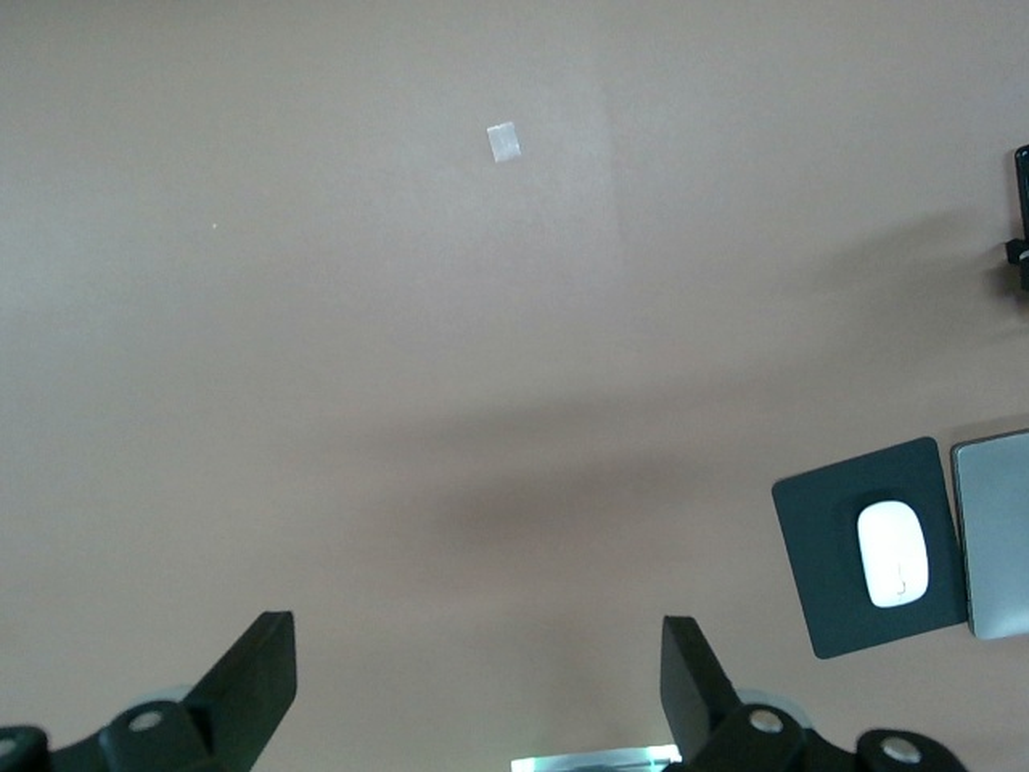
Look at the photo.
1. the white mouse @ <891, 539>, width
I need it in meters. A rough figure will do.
0.06 meters or so.
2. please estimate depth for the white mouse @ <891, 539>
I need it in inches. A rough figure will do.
About 23 inches from the camera.
